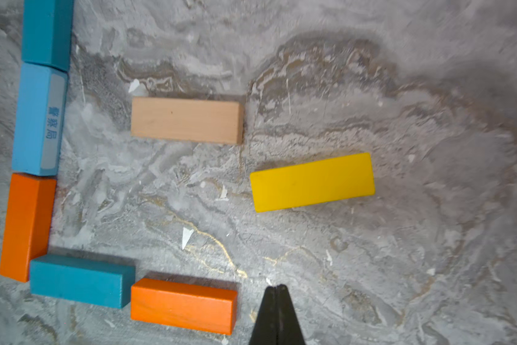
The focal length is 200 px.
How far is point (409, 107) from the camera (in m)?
0.162
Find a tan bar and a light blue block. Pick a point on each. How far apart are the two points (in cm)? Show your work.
Tan bar: at (186, 120), depth ≈ 16.4 cm
Light blue block: at (43, 117), depth ≈ 17.5 cm
Gap across the image ≈ 12.8 cm
Depth gap = 17.5 - 16.4 = 1.1 cm
Total distance = sqrt(gap across the image^2 + depth gap^2) = sqrt(12.8^2 + 1.1^2) = 12.8 cm
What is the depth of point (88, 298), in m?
0.179
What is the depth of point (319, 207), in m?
0.172
